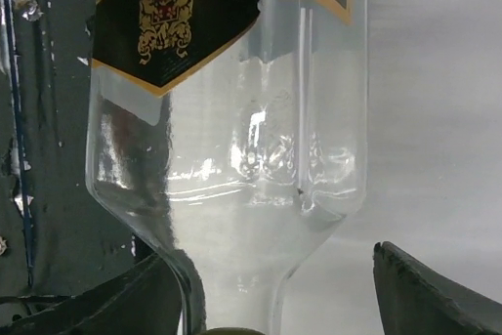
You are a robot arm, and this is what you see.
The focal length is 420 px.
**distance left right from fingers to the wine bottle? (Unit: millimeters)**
11 left

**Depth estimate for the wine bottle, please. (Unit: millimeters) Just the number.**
96

